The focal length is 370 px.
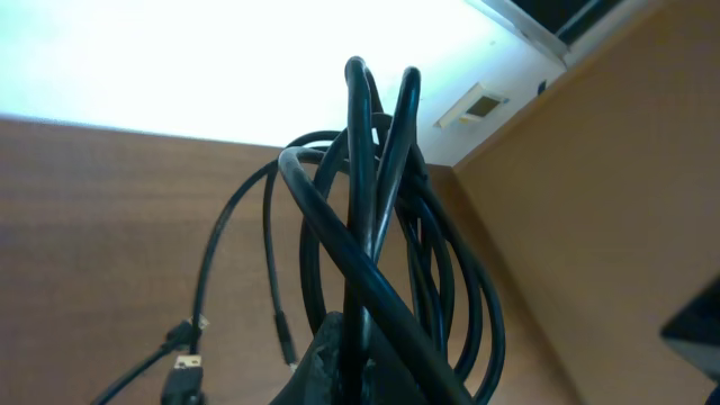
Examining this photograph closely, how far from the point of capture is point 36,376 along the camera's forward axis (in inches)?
12.86

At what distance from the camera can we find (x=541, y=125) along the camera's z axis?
0.885 metres

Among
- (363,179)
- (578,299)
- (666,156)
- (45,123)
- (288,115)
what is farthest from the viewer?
(578,299)

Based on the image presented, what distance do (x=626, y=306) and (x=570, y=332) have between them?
0.428ft

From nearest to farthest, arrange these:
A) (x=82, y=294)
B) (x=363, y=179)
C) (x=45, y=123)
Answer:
1. (x=363, y=179)
2. (x=82, y=294)
3. (x=45, y=123)

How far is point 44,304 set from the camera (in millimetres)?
357

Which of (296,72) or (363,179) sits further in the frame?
(296,72)

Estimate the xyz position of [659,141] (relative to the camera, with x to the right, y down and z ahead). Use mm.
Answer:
(591, -122, 714)

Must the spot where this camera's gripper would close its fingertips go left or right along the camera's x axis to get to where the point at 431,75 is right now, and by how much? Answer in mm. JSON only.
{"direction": "right", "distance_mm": 129}

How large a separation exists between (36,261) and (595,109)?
99.0 centimetres

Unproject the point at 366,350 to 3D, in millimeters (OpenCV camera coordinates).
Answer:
(1, 29, 72)

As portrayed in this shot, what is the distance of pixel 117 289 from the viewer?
400 mm

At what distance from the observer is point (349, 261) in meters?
0.073

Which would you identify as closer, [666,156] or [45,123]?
[45,123]

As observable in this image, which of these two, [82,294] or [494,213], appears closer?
[82,294]

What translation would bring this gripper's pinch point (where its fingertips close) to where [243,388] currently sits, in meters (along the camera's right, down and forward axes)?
(-0.134, 0.181, 0.324)

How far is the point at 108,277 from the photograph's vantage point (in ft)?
1.317

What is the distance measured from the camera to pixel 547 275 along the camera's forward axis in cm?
86.3

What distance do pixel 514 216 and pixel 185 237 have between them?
0.766 meters

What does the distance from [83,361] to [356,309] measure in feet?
1.325

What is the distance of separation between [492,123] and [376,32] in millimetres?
494

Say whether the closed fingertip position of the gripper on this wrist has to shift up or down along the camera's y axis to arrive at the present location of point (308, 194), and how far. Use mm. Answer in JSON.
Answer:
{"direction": "up", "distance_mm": 36}

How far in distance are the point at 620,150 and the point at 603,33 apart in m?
0.265

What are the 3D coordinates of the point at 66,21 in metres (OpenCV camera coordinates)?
(-0.299, -0.184, 0.368)

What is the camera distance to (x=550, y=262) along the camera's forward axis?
858 millimetres

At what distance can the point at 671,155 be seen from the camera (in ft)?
2.296

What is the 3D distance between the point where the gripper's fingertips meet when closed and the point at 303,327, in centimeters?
43.9
